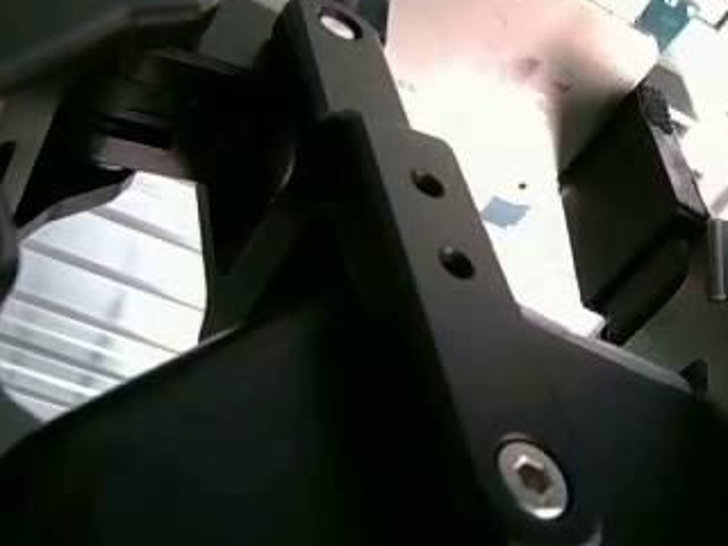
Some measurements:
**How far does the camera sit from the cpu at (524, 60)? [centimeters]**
It's roughly 14.3 cm from the lens.

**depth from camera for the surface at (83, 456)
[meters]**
Somewhere near 0.064 m.

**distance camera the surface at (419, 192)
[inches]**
Approximately 3.5 in.

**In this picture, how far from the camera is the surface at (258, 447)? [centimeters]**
That's 7.0 cm.

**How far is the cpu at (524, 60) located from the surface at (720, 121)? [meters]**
About 0.302 m, straight-line.

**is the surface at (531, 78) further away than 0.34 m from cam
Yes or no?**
No

